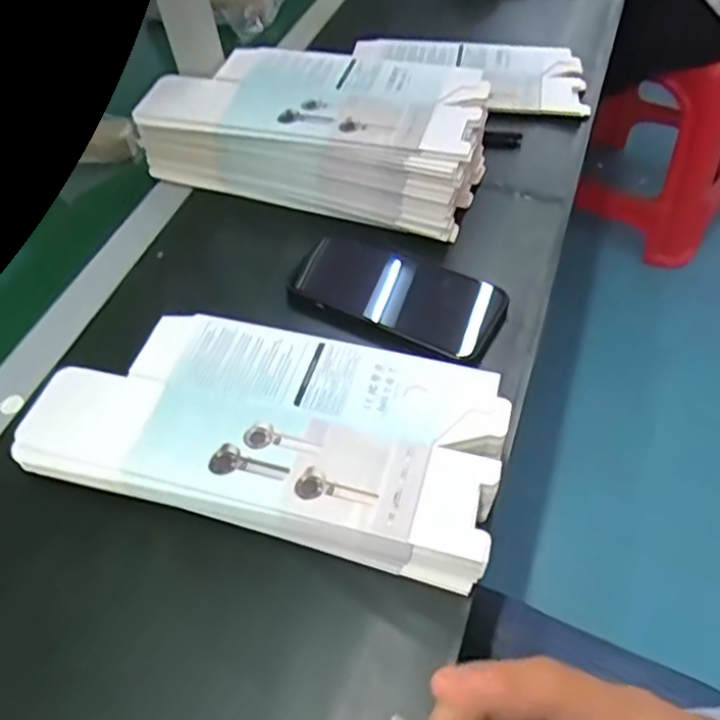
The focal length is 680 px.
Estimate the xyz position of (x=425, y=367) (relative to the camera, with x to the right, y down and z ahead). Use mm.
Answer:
(39, 5, 402)

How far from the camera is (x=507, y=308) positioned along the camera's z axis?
0.476 meters

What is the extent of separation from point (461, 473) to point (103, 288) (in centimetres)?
31.0

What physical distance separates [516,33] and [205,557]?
2.488 ft

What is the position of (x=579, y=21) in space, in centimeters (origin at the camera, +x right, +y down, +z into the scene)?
(26.2, -40.3, 80.5)

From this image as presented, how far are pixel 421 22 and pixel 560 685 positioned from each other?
0.869 meters

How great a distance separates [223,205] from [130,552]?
30.7 cm

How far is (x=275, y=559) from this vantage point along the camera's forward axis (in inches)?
14.70

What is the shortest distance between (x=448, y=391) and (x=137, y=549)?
197mm

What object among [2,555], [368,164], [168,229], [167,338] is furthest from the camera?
[168,229]

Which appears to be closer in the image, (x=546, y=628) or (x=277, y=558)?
(x=277, y=558)

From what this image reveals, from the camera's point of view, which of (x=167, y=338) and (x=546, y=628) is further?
(x=546, y=628)

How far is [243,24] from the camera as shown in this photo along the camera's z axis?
76.4 cm

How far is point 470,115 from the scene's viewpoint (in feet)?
1.680

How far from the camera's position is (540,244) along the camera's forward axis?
1.766 feet

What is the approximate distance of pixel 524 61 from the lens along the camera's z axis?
2.170 feet

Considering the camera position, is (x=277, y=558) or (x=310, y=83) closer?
(x=277, y=558)

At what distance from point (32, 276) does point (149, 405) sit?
0.325 meters

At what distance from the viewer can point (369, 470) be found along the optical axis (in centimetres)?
36.0

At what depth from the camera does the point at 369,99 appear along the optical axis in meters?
0.536

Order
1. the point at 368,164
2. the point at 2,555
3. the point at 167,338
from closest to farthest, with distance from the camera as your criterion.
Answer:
the point at 2,555
the point at 167,338
the point at 368,164

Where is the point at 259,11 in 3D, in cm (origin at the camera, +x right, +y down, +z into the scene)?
(-11.5, -39.9, 77.4)

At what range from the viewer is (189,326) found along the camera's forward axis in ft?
1.420
